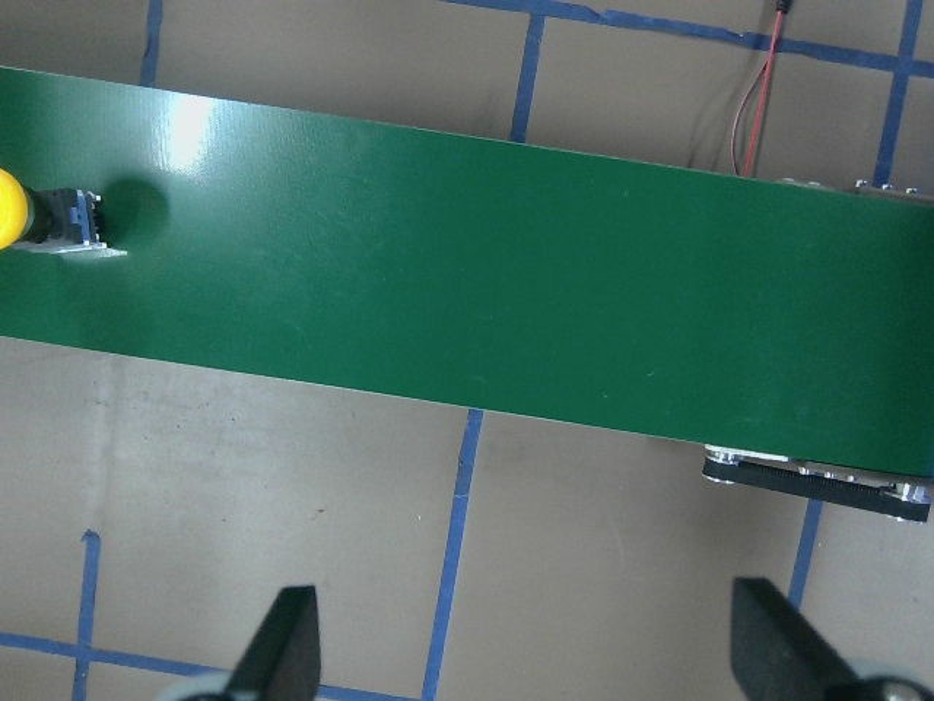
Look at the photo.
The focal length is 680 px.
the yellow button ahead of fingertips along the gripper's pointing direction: 7 inches
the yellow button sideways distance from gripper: left: 9 inches
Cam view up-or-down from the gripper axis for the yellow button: up
